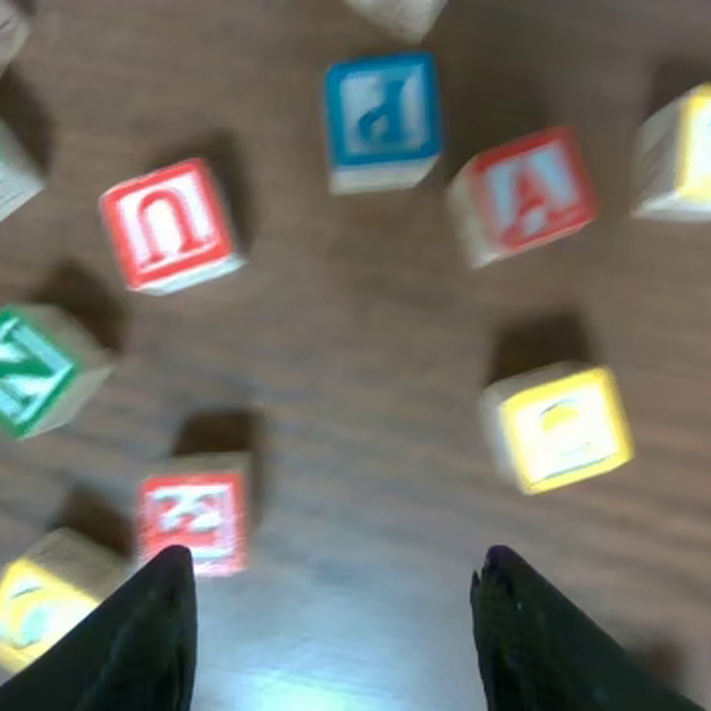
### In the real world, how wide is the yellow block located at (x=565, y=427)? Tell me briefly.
Around 3.4 cm, I'd say.

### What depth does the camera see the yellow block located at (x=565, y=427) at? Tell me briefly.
Maybe 18.6 cm.

